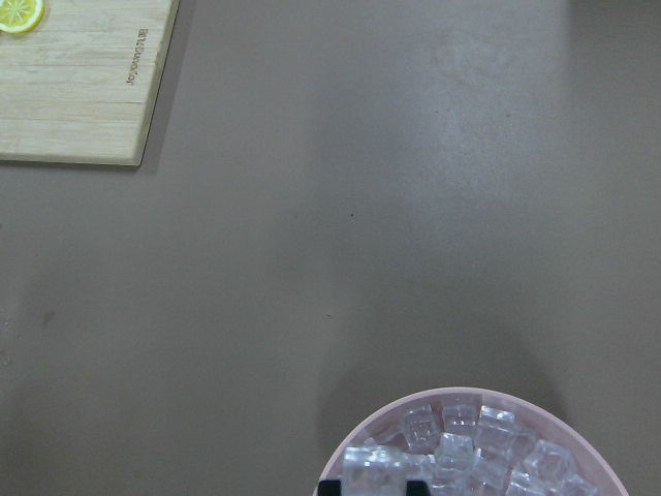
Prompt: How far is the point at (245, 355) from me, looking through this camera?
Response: The distance from the camera to the point at (245, 355) is 43.0 centimeters.

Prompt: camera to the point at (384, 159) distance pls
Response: The distance from the camera to the point at (384, 159) comes out to 45.9 centimeters.

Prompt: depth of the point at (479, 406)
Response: The point at (479, 406) lies at roughly 32.5 centimeters from the camera.

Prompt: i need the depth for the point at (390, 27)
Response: The point at (390, 27) appears at a camera distance of 49.7 centimeters.

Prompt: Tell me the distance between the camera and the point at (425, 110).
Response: Along the camera's viewing axis, the point at (425, 110) is 46.5 centimeters out.

